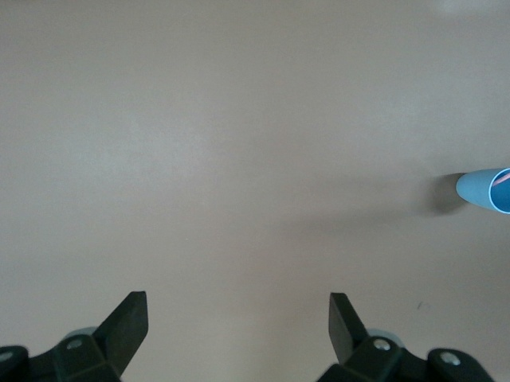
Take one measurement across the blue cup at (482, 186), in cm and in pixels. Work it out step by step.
Actual size ~ 6.9 cm
Opposite edges: (482, 169), (482, 207)
Size in the image = 207 - 169 = 38 px
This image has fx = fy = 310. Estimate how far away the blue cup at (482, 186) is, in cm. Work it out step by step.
Depth = focal length * actual size / size in the image = 310 * 6.9 / 38 = 56.3 cm
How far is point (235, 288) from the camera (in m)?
0.625
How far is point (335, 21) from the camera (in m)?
0.578
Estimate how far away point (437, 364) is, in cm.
9.5
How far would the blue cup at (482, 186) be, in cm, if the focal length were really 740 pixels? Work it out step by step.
Depth = focal length * actual size / size in the image = 740 * 6.9 / 38 = 134.4 cm
